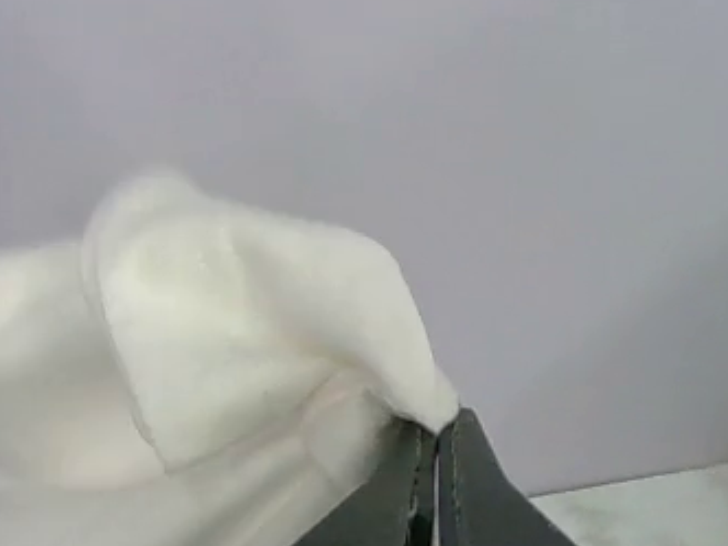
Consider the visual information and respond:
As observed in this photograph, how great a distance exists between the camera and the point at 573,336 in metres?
0.603

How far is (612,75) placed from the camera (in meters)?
0.445

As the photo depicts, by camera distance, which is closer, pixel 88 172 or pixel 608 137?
pixel 88 172

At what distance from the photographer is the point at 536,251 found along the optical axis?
0.528 m

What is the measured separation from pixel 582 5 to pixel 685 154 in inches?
5.34

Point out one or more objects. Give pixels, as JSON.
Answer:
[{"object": "white t-shirt", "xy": [174, 340]}]

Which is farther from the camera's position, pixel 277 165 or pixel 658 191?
pixel 658 191

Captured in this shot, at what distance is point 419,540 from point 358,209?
387 mm

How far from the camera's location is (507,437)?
0.678 meters

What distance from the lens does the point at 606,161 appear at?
487 mm

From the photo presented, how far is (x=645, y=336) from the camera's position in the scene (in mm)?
626

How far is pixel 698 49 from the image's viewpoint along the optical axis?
17.53 inches

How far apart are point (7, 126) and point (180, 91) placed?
2.93 inches

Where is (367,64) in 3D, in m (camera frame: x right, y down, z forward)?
(0.002, -0.097, 0.408)

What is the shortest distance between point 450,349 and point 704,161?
0.666 feet

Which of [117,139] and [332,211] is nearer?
[117,139]

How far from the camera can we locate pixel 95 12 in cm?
36.1

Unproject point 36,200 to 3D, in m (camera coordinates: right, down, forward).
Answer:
(-0.152, -0.033, 0.418)
